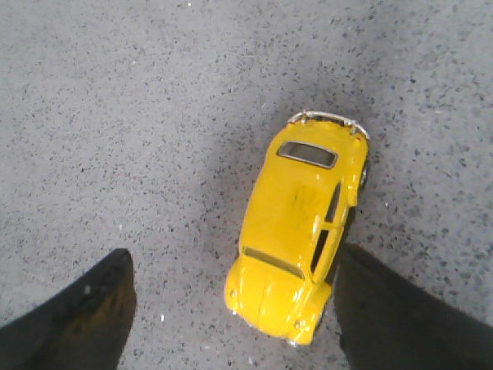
the yellow beetle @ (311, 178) separation from fingertips (millimetres):
74
